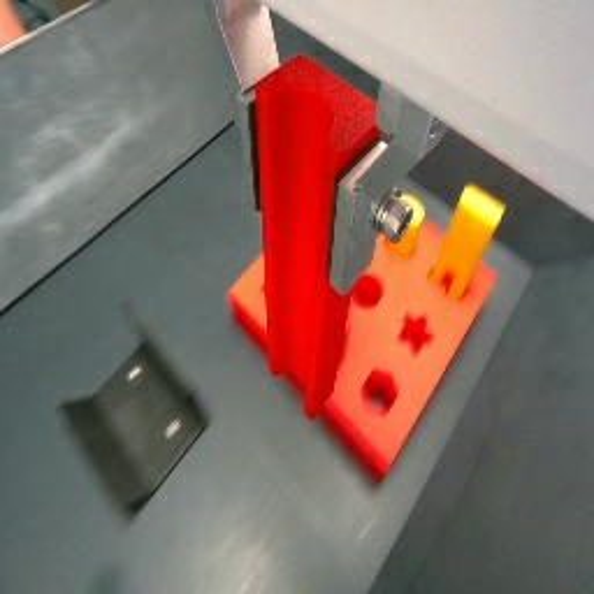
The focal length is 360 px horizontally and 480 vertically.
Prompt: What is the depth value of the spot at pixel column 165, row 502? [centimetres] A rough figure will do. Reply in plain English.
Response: The camera sees the spot at pixel column 165, row 502 at a depth of 38 centimetres.

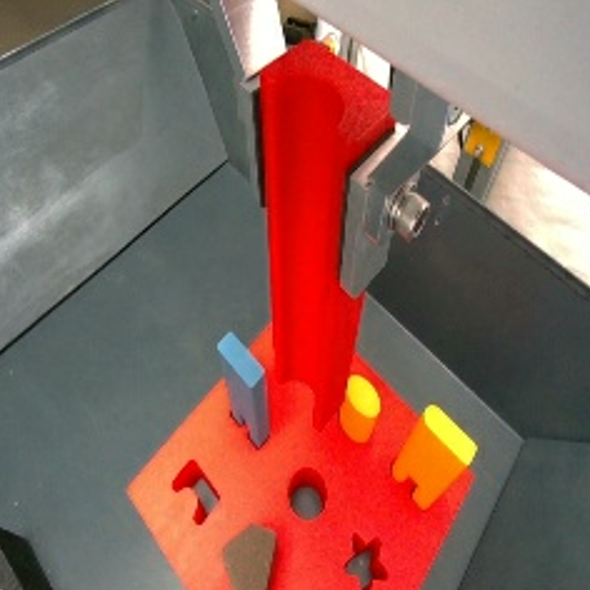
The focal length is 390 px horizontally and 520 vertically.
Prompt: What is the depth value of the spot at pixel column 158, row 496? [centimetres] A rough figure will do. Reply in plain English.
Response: The camera sees the spot at pixel column 158, row 496 at a depth of 35 centimetres.

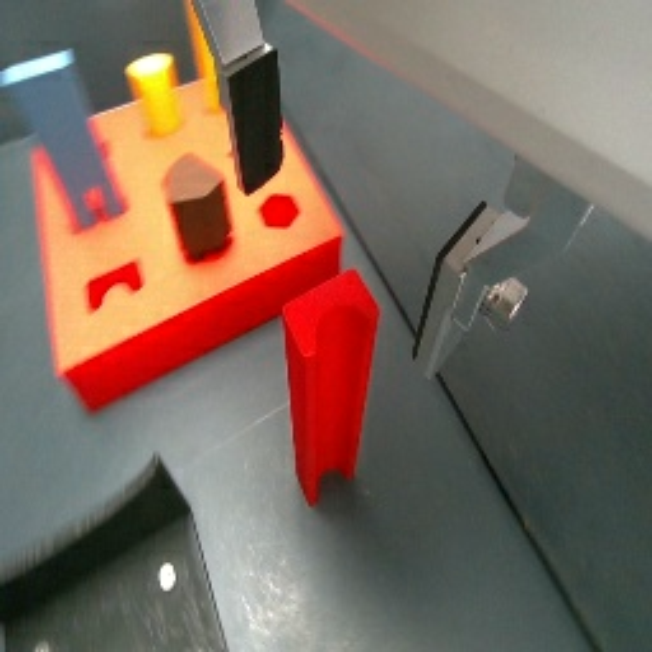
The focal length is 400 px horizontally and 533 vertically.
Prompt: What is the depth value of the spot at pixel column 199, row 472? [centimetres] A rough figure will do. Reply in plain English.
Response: The camera sees the spot at pixel column 199, row 472 at a depth of 30 centimetres.

